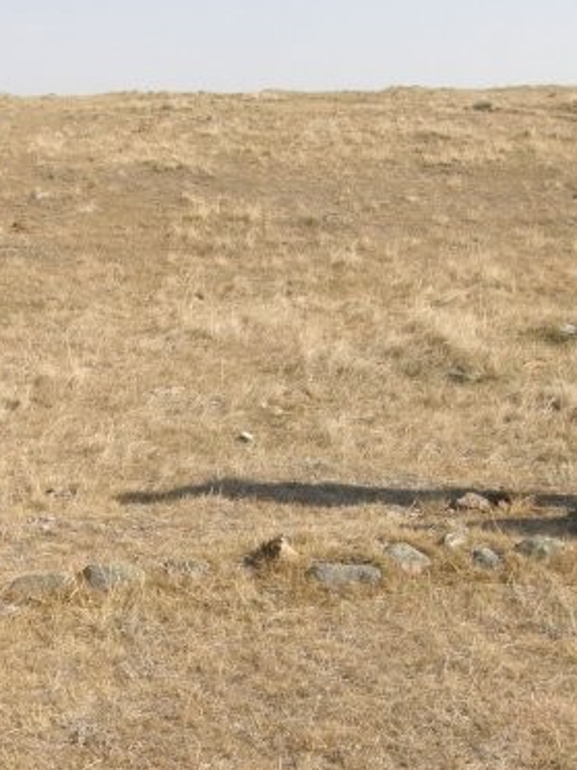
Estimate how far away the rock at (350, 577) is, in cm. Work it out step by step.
Edge pixels: (310, 575), (382, 577)
True span ~ 33.6 cm
Span in the image = sqrt((382 - 310)**2 + (577 - 575)**2) = 72 px
Focal length ~ 1280 px
Depth = focal length * true span / span in the image = 1280 * 33.6 / 72 = 597.3 cm
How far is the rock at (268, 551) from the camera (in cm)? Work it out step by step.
Edge pixels: (245, 563), (292, 545)
True span ~ 24.1 cm
Span in the image = sqrt((292 - 245)**2 + (563 - 545)**2) = 50 px
Depth = focal length * true span / span in the image = 1280 * 24.1 / 50 = 617.0 cm
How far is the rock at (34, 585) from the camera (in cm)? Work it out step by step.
Edge pixels: (4, 590), (74, 586)
True span ~ 32.0 cm
Span in the image = sqrt((74 - 4)**2 + (590 - 586)**2) = 70 px
Depth = focal length * true span / span in the image = 1280 * 32.0 / 70 = 585.1 cm
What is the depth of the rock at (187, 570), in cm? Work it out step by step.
Edge pixels: (160, 569), (209, 570)
True span ~ 23.1 cm
Span in the image = sqrt((209 - 160)**2 + (570 - 569)**2) = 49 px
Depth = focal length * true span / span in the image = 1280 * 23.1 / 49 = 603.4 cm
